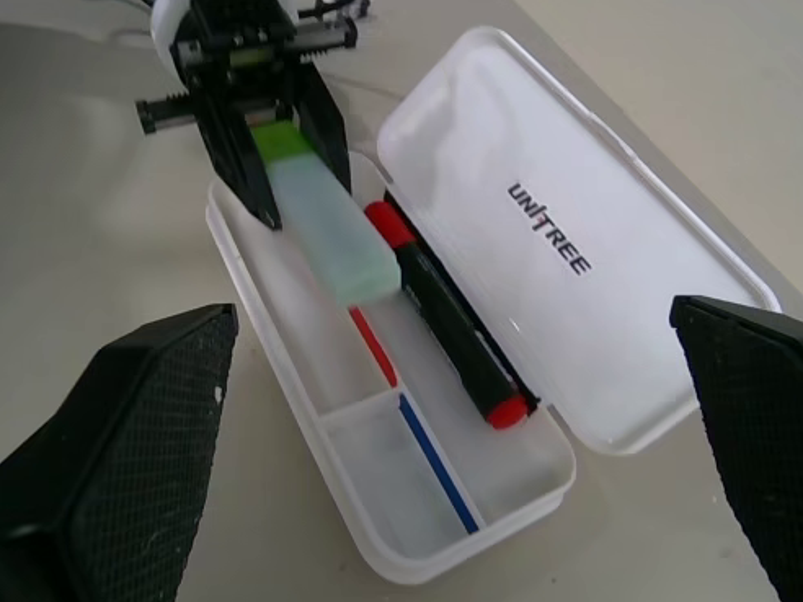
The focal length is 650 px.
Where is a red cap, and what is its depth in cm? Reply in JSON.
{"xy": [390, 221], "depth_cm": 30.3}
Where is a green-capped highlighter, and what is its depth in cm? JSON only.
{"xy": [343, 247], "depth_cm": 23.5}
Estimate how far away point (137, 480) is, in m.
0.066
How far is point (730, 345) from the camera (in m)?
0.086
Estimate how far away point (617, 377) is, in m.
0.251
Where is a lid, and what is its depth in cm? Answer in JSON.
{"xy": [565, 242], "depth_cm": 27.3}
